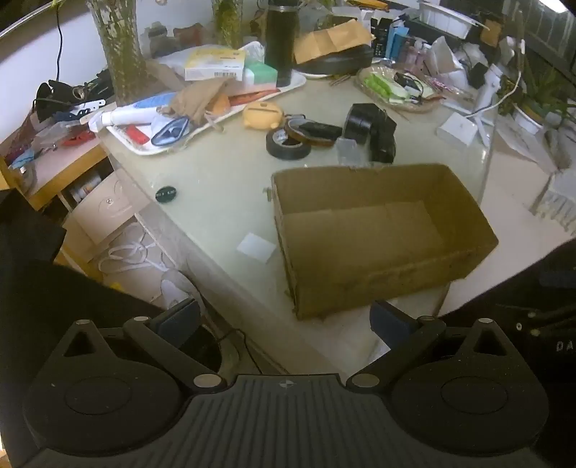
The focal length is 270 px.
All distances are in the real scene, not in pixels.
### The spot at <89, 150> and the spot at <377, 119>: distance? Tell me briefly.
I get 69.4 cm.

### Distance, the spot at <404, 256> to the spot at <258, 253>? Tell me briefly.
Estimated: 17.4 cm.

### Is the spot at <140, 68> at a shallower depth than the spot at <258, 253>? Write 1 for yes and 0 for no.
0

